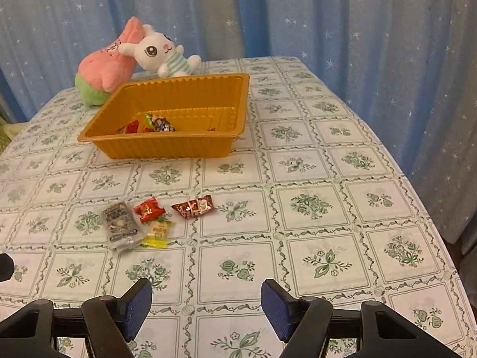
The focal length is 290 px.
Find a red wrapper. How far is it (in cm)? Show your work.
Position in the image: (197, 206)
Opposite edges: (178, 212), (212, 202)
Apparent size = √((212 − 178)² + (212 − 202)²) = 35 px
Real size ≈ 4.5 cm
Depth = focal length × real size / apparent size = 290 × 4.5 / 35 = 37.3 cm
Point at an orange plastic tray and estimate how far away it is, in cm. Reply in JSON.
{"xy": [197, 104], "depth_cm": 55.8}
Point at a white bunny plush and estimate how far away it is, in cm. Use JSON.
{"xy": [156, 51], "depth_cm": 60.5}
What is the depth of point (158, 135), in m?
0.406
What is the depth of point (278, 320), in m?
0.101
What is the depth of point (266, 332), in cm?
25.6
